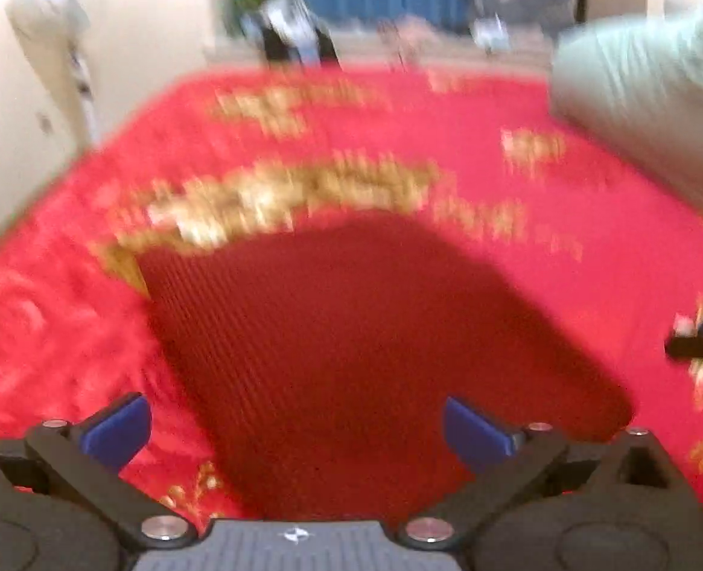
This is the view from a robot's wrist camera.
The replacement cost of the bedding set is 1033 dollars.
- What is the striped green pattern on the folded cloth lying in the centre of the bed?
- The folded cloth in the centre is not green-striped; it is a plain dark red with a ribbed texture.
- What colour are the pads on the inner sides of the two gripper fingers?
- Dark blue
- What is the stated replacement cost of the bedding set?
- The stated replacement cost of the bedding set is 1033 dollars.
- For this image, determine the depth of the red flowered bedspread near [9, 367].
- I'd say 30.9cm.
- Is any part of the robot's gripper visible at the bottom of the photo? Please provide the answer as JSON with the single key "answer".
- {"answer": "yes"}
